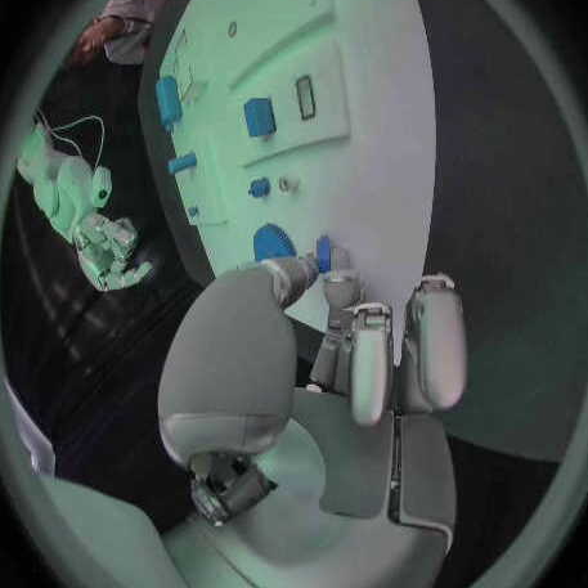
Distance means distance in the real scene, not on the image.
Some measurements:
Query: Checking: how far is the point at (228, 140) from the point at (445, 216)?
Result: About 0.205 metres apart.
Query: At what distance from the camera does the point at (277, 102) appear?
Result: It's roughly 0.099 metres from the lens.
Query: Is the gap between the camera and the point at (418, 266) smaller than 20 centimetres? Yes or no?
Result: Yes
